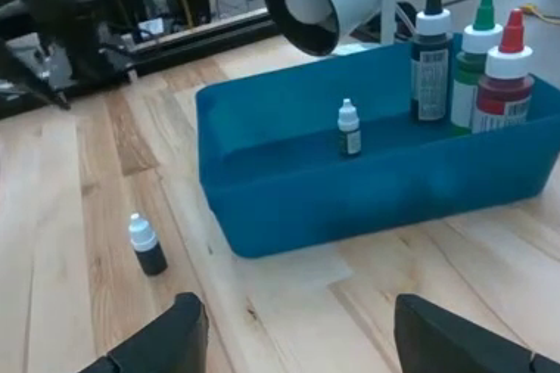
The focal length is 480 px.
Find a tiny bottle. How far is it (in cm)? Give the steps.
Position in the image: (145, 242)
Endpoints: (134, 214), (157, 273)
Size in the image = √((157 − 134)² + (273 − 214)²) = 63 px
Real size ≈ 4.7 cm
Depth = focal length × real size / size in the image = 480 × 4.7 / 63 = 35.8 cm
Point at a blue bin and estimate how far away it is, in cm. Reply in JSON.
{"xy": [295, 196], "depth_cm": 31.1}
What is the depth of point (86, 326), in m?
0.327
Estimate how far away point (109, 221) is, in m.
0.423
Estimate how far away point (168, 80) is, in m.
0.690
